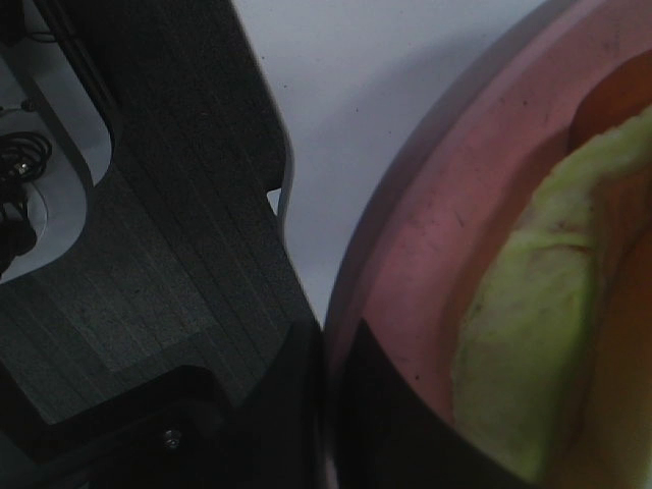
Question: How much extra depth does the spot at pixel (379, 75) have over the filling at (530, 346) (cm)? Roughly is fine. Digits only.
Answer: 13

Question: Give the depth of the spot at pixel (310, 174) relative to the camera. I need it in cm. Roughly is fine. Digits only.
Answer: 27

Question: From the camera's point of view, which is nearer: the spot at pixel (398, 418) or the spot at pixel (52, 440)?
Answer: spot at pixel (398, 418)

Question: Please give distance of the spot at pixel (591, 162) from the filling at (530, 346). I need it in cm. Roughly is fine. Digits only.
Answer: 5

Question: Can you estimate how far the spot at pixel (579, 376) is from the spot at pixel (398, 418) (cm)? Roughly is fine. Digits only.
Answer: 7

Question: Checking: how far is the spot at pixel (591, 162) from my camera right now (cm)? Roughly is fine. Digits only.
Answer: 12

